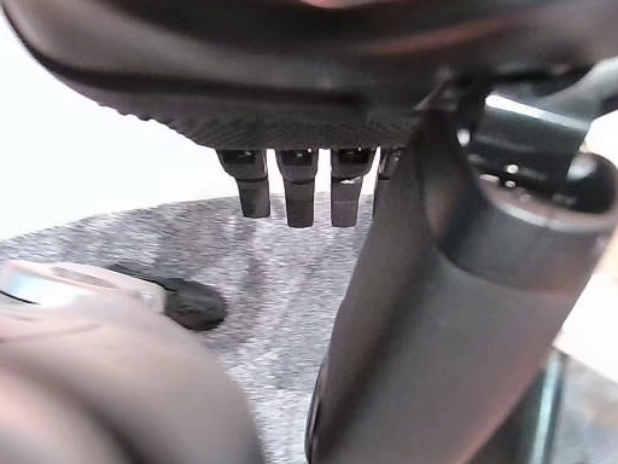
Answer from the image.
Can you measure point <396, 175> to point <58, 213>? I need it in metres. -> approximately 0.629 m
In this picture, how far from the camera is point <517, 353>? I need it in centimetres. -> approximately 6.5 cm
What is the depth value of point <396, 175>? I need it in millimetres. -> approximately 69 mm
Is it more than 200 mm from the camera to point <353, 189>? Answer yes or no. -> no
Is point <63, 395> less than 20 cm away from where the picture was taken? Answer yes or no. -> yes
